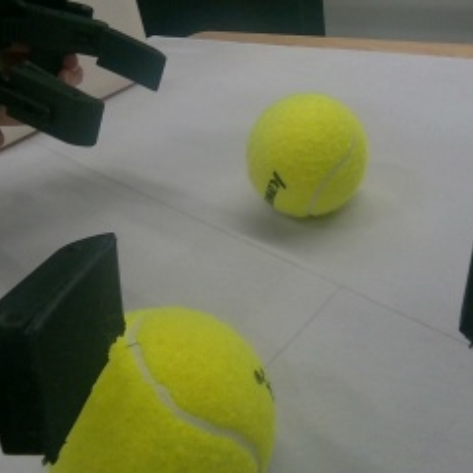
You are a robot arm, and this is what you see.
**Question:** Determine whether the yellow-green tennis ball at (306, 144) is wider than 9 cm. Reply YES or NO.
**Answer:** NO

